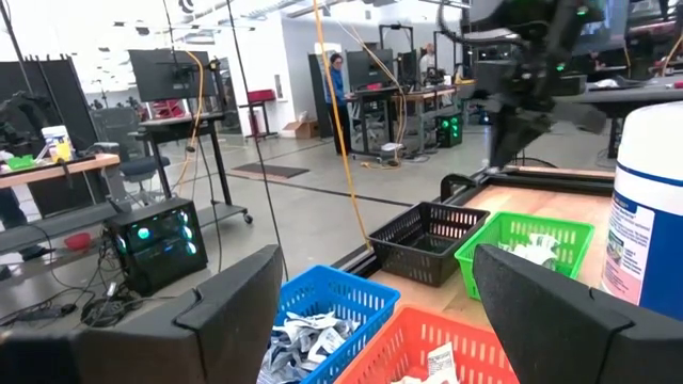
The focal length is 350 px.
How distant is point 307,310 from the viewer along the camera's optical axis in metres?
0.364

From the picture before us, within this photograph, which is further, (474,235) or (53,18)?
(53,18)

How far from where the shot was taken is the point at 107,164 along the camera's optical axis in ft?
6.518

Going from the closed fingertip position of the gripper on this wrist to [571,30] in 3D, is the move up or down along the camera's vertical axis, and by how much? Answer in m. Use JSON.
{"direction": "up", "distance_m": 0.205}

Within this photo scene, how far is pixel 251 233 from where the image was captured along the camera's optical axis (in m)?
2.485

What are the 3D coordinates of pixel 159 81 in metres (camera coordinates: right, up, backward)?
(-1.100, 0.678, -2.040)

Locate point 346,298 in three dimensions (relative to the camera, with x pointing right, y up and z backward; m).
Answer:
(0.002, -0.104, -0.351)

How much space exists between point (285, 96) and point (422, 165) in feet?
8.678

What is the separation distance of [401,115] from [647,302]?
386.6 cm

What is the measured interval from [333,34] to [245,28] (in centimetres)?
145.1

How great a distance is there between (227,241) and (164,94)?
1020 millimetres

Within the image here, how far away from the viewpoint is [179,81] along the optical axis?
7.094 ft

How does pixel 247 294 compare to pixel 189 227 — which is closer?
pixel 247 294

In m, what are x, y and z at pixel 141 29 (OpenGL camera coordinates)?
(-2.544, 2.083, -4.284)

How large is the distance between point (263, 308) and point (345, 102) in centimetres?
429.7

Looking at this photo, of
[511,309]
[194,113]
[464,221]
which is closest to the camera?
[511,309]

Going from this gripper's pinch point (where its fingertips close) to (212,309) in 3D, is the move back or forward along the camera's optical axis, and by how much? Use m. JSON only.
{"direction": "back", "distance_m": 0.044}

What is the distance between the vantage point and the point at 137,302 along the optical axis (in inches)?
71.34

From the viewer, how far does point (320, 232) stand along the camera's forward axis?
7.799 feet

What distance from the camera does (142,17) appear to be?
14.009 feet

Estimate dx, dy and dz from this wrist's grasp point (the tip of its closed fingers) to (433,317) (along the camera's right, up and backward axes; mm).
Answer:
(62, -79, -167)

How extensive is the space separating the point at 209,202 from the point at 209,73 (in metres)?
1.062

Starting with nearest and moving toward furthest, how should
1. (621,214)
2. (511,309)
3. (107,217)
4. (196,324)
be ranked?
1. (196,324)
2. (511,309)
3. (621,214)
4. (107,217)

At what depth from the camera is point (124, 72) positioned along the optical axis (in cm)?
420.0

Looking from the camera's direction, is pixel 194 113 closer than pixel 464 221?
No

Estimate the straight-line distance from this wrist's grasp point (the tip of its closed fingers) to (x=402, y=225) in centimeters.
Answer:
41.4

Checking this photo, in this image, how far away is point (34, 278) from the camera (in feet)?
6.904
